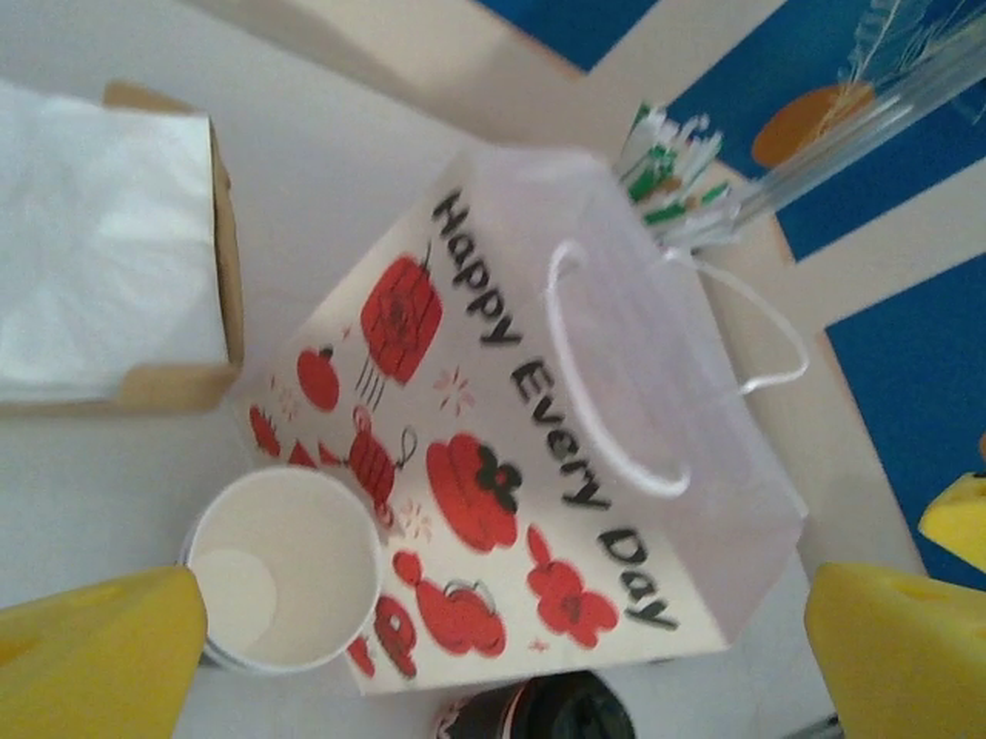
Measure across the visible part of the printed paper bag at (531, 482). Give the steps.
True span ≈ 20.3 cm
Edge pixels: (413, 208), (609, 664)
Span in pixels = √((609 - 413)² + (664 - 208)²) = 496 px
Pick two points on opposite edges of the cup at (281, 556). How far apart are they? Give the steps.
True span ≈ 8.8 cm
Edge pixels: (259, 472), (311, 668)
Span in pixels = √((311 - 259)² + (668 - 472)²) = 203 px
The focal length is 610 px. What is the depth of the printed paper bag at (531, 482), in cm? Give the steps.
Distance = focal length × true span / span in pixels = 610 × 20.3 / 496 = 25.0 cm
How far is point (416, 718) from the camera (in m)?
0.397
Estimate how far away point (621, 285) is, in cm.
32.3
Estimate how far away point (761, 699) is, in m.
0.624
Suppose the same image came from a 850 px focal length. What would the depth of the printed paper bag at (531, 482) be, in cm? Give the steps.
Distance = focal length × true span / span in pixels = 850 × 20.3 / 496 = 34.8 cm
